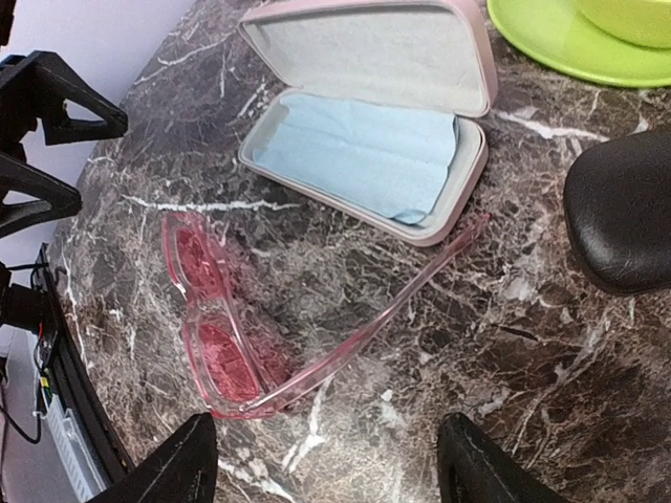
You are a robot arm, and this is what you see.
> From the jaws, how far left or right is the light blue cloth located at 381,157? Give it in centimetres.
right: 3.0
> From the jaws, how far left or right is the pink case located at 427,58? Give it in centimetres.
right: 5.0
> From the jaws, how far left or right is the green plate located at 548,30? Give it in centimetres.
right: 13.4
> Looking at this photo, what's the depth of the pink case located at 427,58? Give it in centimetres. Number only.
15.6
